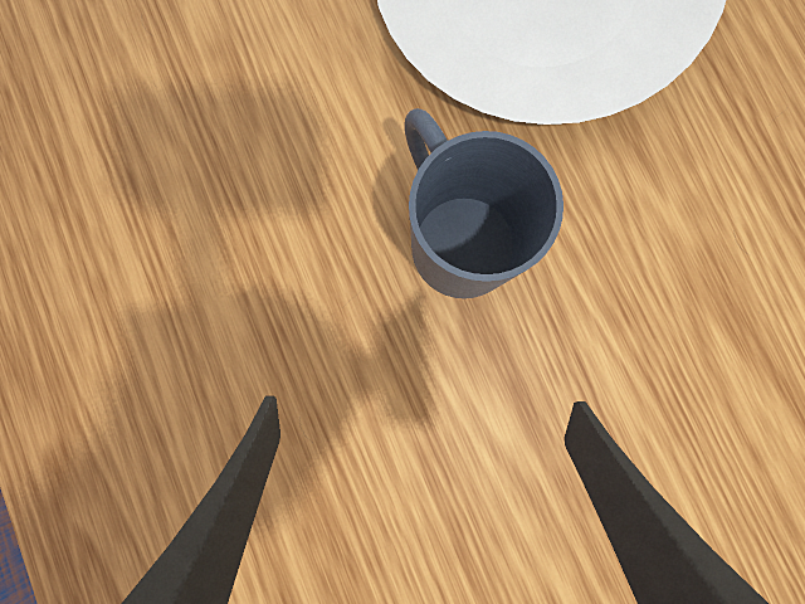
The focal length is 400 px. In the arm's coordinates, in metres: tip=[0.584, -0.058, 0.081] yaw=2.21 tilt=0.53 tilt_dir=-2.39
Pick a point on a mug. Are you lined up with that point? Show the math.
Mug: at (478, 206)
Spot straight below the gripper: (420, 368)
Error right in the picture ≈ 0.035 m
Error up in the picture ≈ 0.106 m
Picture right, in the arm's axes = (cos(yaw), sin(yaw)) = (cos(2.21), sin(2.21)) = (-0.597, 0.803)
Picture up, in the arm's axes = (-sin(yaw), cos(yaw)) = (-0.803, -0.597)
Move = error right * picture right + error up * picture up = 0.035 * (-0.597, 0.803) + 0.106 * (-0.803, -0.597) = (-0.106, -0.035) m
New position = tip + move = (0.584, -0.058) + (-0.106, -0.035) = (0.478, -0.093) m
Length of the move = sqrt((-0.106)^2 + (-0.035)^2) = 0.112 m
Lined up (within 0.02 m)? 0.112 >= 0.02, so no
